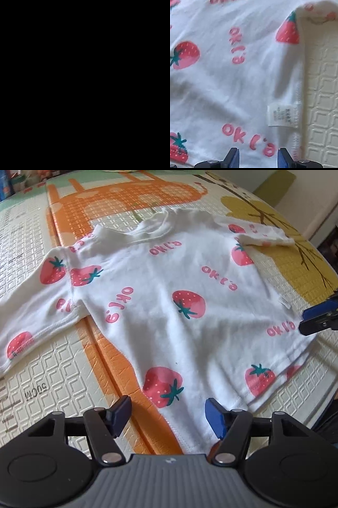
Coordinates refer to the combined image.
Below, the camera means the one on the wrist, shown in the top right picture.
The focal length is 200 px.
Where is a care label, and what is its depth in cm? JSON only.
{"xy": [278, 115], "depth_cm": 18.2}
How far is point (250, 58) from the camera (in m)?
0.208
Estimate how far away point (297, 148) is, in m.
0.177
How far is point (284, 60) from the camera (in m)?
0.191
